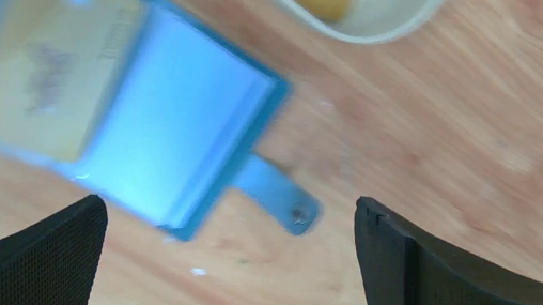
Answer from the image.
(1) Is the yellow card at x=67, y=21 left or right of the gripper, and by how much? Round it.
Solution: left: 7 centimetres
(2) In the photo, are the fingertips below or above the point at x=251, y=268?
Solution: above
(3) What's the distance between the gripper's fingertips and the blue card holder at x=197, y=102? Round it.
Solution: 9 centimetres
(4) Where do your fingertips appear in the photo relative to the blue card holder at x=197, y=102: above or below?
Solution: below
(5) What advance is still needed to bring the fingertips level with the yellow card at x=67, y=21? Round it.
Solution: 9 centimetres
